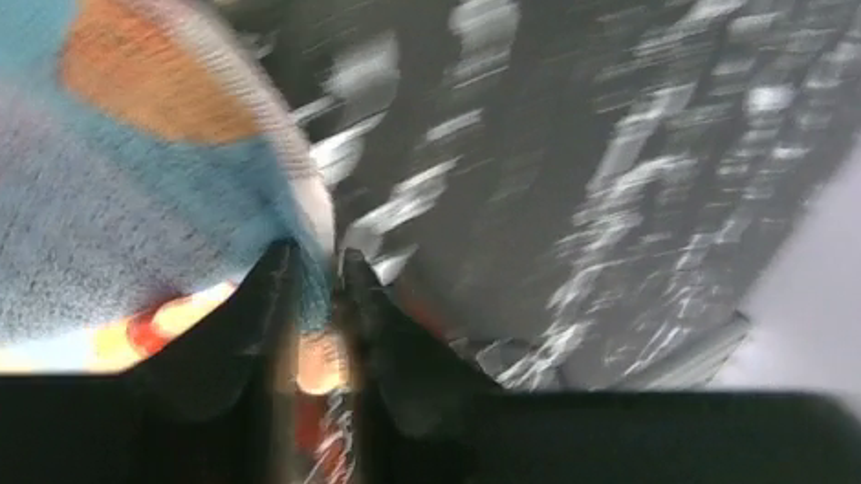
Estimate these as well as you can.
Operator: Need the left-right offset of the cloth at (x=4, y=143) wrt the fingertips. (Unit: cm) Format: JSON Positive means right.
Robot: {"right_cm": -5.8}
